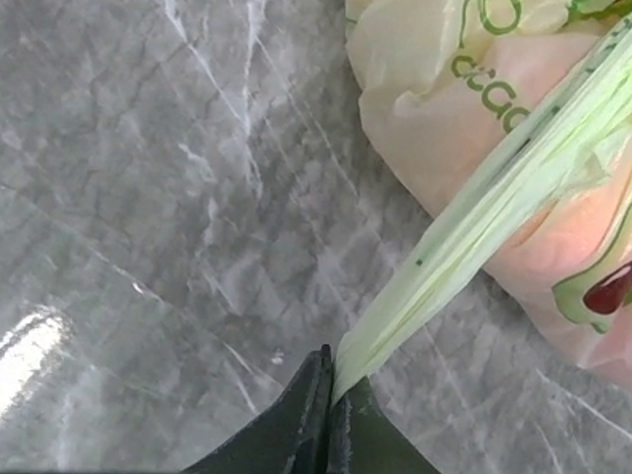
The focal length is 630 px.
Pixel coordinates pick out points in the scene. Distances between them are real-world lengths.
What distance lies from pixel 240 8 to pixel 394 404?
177 millimetres

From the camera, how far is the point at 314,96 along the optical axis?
27.2 centimetres

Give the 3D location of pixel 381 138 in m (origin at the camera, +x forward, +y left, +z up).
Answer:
(0.233, -0.024, 0.036)

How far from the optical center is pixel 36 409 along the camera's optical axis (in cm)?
22.9

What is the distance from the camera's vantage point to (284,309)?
25.8 centimetres

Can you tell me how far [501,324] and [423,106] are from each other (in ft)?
0.400

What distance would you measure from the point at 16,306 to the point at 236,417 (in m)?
0.090

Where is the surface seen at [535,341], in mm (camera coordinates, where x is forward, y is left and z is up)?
(288, -104, -50)

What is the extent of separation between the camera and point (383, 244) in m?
0.273

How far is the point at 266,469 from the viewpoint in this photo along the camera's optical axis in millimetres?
80

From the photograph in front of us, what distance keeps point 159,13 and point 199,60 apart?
2.3cm

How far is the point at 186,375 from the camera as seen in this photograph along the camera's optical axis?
24.5 centimetres

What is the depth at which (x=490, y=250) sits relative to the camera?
0.129 meters

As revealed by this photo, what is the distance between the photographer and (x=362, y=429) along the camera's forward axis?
0.314ft

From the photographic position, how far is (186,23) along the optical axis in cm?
26.1

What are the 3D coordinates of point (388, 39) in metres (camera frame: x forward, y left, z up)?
(0.221, -0.025, 0.068)

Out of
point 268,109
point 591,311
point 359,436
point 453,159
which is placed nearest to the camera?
point 359,436

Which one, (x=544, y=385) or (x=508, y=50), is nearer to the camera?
(x=508, y=50)

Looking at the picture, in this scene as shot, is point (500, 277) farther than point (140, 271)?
No

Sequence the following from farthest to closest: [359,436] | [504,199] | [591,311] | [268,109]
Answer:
[268,109] → [591,311] → [504,199] → [359,436]

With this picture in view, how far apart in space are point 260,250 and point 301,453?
174mm

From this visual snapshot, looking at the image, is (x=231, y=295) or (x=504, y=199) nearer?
(x=504, y=199)

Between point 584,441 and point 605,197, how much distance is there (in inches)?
6.89
